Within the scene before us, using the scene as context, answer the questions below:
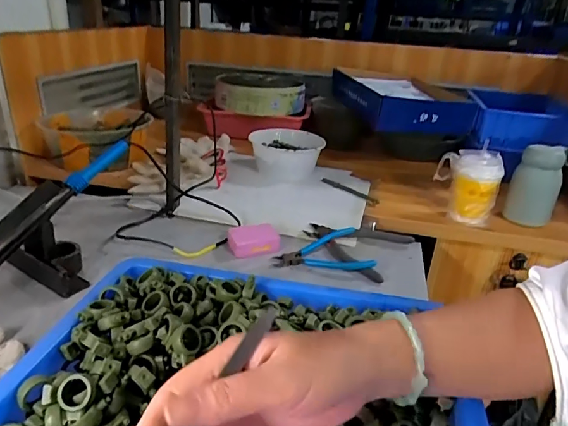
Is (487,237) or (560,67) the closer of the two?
(487,237)

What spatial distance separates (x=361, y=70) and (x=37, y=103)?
88.4 centimetres

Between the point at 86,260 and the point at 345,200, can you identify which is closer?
the point at 86,260

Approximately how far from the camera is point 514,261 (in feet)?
2.55

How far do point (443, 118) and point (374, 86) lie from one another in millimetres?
388

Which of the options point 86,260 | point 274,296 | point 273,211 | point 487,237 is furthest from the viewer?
point 273,211

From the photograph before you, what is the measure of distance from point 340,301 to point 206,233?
0.34m

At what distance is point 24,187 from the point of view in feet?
3.06

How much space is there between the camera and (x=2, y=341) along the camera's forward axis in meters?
0.47

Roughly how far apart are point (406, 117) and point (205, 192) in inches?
18.21

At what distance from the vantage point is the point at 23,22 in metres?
1.14

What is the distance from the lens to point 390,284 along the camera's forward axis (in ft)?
2.02

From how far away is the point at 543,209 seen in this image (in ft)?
2.61

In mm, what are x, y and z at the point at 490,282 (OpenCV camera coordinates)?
(400, 135, 825)

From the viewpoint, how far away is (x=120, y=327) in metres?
0.39

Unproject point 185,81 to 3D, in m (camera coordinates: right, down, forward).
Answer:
(-0.346, -0.464, 1.498)

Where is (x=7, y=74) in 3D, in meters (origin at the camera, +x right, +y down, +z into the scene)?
(-0.569, -0.285, 0.876)

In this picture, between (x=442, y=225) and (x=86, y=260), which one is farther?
(x=442, y=225)

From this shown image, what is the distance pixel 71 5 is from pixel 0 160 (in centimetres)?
50.0

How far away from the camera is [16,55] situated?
886 millimetres

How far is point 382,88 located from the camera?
127.8cm

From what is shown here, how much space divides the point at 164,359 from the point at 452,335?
0.24 meters

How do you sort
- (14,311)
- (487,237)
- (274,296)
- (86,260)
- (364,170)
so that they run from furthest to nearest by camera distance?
1. (364,170)
2. (487,237)
3. (86,260)
4. (14,311)
5. (274,296)
